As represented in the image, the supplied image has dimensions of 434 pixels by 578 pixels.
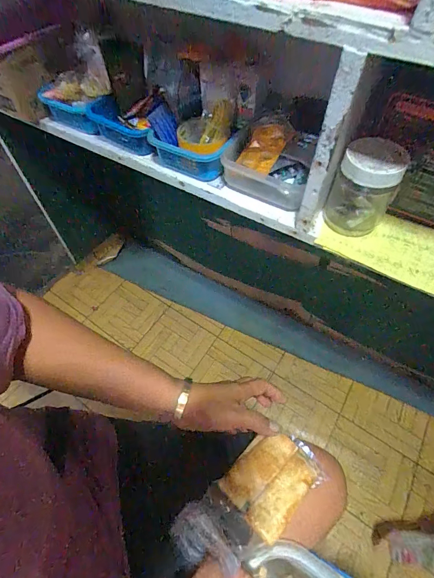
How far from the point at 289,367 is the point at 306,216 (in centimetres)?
66.2

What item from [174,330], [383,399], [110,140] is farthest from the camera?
[174,330]

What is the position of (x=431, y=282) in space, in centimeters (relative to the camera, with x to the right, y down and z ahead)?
(26.1, -0.8, 38.8)

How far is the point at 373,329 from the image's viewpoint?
1.001 meters

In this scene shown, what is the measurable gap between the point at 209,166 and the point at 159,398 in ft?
1.096

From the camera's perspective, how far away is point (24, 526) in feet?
0.679

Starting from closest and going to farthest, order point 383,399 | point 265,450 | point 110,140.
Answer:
point 265,450 → point 110,140 → point 383,399

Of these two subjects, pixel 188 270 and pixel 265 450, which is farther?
pixel 188 270

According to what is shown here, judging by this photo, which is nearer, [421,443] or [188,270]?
[421,443]

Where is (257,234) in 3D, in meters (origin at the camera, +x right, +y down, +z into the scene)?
(0.119, -0.160, 0.939)

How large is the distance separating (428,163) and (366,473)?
0.793m

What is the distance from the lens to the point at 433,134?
0.351m

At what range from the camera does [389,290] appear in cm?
95.9

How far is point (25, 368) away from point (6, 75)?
21.34 inches

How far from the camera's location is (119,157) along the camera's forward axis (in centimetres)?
55.7

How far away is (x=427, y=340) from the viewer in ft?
3.089

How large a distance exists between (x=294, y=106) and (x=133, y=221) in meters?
0.701

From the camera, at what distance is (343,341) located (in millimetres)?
1036

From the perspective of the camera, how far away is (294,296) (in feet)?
3.467

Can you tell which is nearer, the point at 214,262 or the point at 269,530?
the point at 269,530

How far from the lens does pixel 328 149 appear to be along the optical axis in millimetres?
340

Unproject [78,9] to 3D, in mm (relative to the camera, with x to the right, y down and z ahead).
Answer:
(-193, -391, 446)

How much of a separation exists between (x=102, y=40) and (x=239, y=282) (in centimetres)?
73.8
